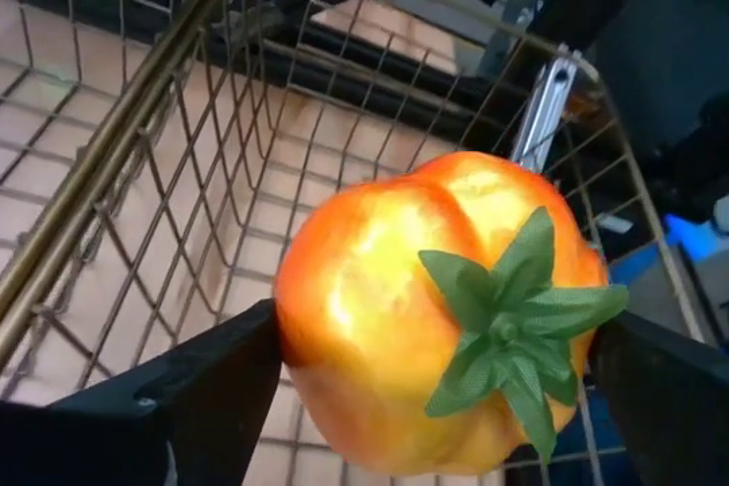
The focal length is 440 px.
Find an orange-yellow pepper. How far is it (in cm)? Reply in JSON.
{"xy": [374, 335], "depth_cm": 8.2}
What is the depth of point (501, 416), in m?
0.089
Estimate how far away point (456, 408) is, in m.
0.080
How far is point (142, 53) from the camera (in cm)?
29.6
